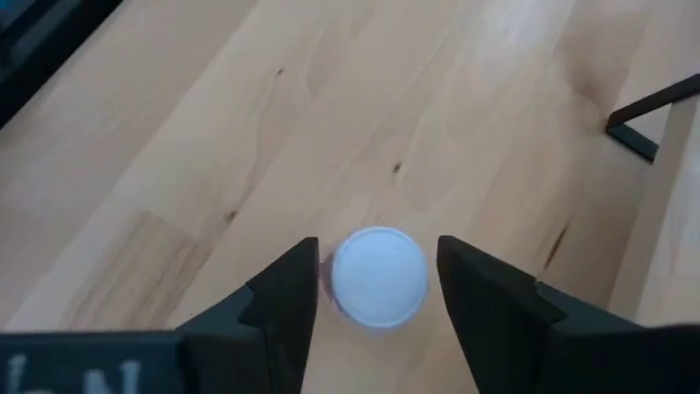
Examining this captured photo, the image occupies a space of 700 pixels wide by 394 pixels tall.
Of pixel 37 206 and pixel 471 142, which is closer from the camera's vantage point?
pixel 37 206

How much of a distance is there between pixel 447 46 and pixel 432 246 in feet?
0.342

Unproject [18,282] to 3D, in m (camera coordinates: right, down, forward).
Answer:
(-0.122, 0.032, 0.130)

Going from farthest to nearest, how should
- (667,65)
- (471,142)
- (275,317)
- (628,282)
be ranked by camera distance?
(667,65) → (471,142) → (628,282) → (275,317)

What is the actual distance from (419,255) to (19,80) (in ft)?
0.568

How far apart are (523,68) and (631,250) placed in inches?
4.14

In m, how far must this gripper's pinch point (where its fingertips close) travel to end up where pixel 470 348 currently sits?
0.035

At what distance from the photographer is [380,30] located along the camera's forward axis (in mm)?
179

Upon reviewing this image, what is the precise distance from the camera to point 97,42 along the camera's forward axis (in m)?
0.154

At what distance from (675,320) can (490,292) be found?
103 mm

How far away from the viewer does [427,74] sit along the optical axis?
0.178 m

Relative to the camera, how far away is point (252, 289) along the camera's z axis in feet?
0.238

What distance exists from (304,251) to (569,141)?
162mm

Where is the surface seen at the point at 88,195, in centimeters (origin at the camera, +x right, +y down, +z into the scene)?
(-10.4, 0.0, 14.0)

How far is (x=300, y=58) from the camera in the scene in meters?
0.168

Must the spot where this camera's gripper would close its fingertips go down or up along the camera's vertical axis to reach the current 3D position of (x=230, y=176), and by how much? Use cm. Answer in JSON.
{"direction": "up", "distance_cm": 2.7}

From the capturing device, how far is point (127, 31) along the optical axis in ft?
0.515

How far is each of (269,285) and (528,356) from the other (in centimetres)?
5.1

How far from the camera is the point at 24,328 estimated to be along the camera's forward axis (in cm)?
12.8

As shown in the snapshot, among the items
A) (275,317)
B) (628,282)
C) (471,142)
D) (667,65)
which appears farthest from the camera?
(667,65)

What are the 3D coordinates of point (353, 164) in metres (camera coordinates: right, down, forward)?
(0.002, -0.014, 0.162)

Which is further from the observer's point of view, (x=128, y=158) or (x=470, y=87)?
(x=470, y=87)

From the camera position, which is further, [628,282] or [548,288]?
[628,282]

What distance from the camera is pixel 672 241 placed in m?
0.132

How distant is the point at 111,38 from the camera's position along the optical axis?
0.155m

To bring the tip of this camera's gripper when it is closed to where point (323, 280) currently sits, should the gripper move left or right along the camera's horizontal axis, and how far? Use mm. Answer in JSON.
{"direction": "left", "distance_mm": 21}

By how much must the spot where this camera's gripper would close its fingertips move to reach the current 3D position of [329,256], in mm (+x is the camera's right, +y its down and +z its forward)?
(-19, 7, 42)
